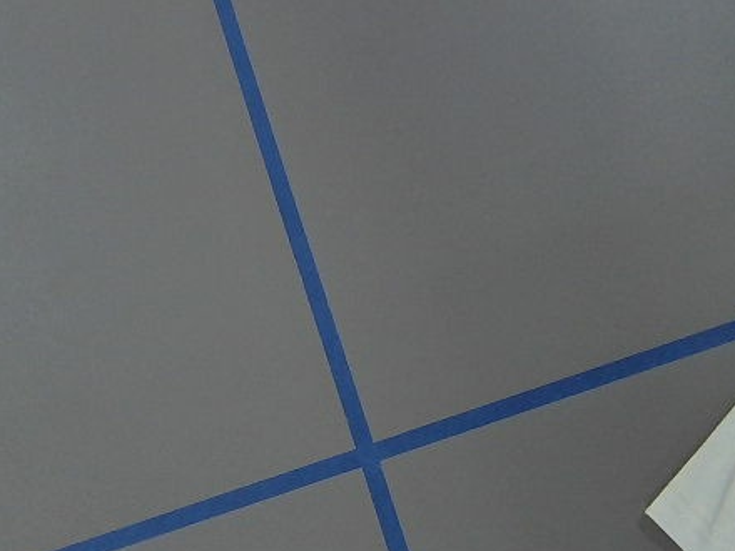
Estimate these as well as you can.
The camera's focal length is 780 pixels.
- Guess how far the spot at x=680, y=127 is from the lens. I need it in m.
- 0.437 m.
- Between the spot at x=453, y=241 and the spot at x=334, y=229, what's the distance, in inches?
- 2.6 in.
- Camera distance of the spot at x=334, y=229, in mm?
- 440 mm.
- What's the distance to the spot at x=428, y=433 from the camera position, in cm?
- 41.2 cm.
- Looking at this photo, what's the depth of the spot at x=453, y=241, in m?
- 0.433 m.
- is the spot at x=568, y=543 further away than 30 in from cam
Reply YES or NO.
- NO.
